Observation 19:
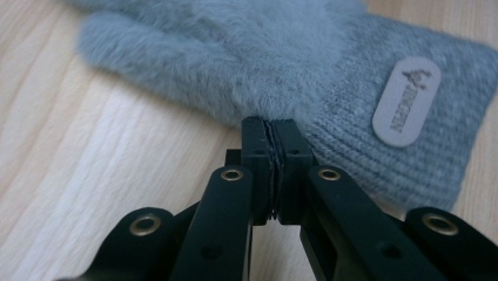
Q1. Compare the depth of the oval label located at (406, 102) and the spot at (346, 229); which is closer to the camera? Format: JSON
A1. {"result": "spot at (346, 229)"}

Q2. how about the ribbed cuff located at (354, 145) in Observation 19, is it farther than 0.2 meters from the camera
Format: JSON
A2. {"result": false}

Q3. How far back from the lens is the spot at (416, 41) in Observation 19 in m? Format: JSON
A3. {"result_m": 0.120}

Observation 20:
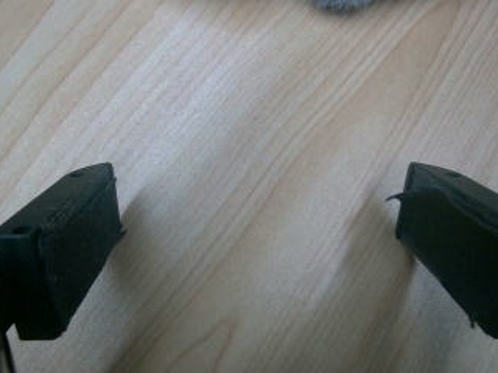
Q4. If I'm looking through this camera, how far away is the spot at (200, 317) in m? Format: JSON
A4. {"result_m": 0.092}

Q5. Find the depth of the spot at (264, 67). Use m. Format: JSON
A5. {"result_m": 0.117}

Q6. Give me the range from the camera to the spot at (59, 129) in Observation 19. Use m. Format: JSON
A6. {"result_m": 0.110}

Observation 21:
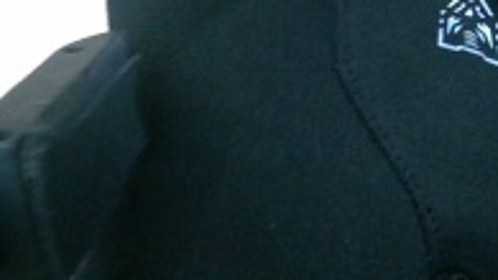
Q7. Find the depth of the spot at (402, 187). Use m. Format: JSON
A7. {"result_m": 0.106}

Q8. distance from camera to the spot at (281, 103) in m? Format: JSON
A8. {"result_m": 0.111}

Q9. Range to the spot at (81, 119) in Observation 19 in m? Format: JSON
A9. {"result_m": 0.113}

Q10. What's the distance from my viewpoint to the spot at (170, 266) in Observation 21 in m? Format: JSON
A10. {"result_m": 0.111}

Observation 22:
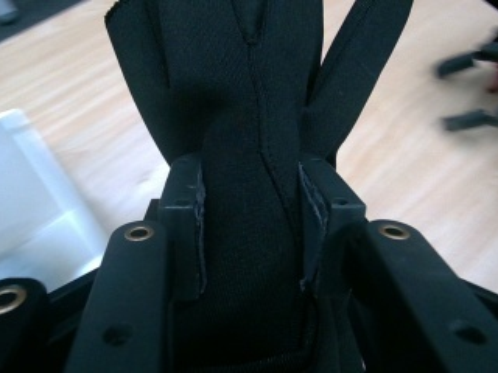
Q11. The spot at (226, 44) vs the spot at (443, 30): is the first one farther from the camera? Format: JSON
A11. {"result": false}

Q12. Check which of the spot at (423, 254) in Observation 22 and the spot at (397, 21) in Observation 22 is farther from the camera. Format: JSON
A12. {"result": "spot at (397, 21) in Observation 22"}

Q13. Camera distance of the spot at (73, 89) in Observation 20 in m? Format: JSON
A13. {"result_m": 0.112}

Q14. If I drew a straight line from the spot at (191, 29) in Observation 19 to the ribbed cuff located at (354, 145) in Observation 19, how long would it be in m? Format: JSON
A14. {"result_m": 0.084}

